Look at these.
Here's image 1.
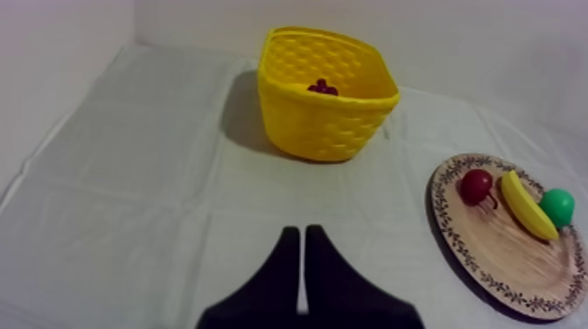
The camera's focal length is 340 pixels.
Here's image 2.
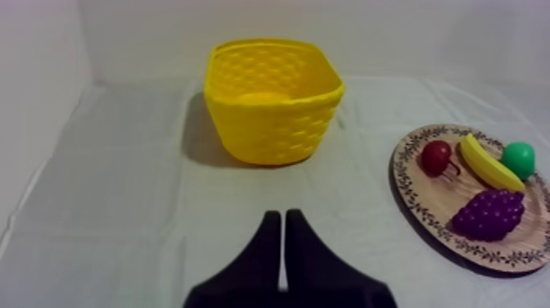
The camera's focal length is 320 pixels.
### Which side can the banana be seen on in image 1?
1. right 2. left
1.

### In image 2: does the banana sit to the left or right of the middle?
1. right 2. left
1.

